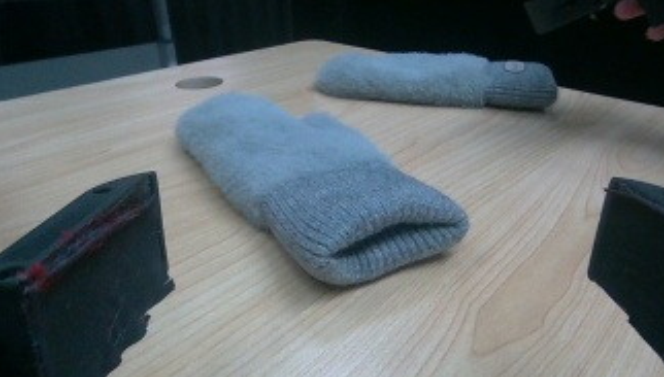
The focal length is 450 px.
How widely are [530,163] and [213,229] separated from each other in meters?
0.212

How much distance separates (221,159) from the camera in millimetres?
257

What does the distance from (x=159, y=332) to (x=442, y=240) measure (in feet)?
0.412

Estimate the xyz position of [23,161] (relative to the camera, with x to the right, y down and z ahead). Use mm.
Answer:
(-214, -19, 310)

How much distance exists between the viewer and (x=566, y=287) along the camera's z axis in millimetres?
195

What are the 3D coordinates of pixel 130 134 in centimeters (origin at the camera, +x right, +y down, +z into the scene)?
(-15.8, -4.2, 35.2)

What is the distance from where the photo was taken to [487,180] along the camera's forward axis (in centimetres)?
28.3

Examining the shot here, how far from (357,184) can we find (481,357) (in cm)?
8.9

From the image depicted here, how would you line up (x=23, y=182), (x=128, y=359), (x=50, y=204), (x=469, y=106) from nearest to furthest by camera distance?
(x=128, y=359)
(x=50, y=204)
(x=23, y=182)
(x=469, y=106)

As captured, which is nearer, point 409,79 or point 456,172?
point 456,172

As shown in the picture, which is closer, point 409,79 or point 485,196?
point 485,196

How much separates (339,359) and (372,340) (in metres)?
0.015

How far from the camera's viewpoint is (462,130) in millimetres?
355

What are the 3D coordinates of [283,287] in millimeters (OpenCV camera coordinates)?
(-21, 43, 198)

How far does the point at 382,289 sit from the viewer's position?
0.643 ft

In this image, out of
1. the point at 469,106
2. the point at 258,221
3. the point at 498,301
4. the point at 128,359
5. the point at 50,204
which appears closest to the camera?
the point at 128,359

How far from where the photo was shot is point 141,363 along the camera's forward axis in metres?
0.162

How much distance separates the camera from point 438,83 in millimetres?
397

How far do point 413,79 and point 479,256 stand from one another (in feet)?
0.751

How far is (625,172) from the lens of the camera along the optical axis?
29.3cm

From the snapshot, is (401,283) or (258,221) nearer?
(401,283)

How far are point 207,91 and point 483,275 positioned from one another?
34.2 cm

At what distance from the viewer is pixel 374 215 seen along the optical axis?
0.188 metres
